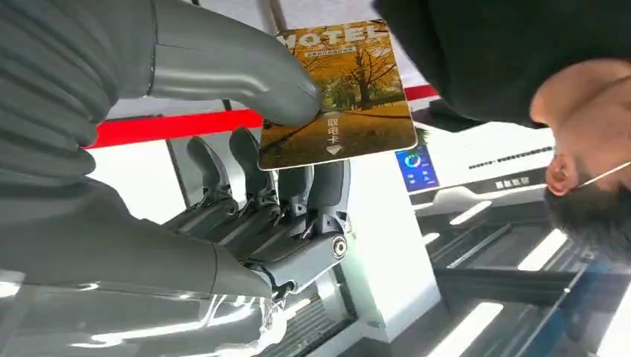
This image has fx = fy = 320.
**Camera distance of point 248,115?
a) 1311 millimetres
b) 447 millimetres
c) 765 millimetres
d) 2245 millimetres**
c) 765 millimetres

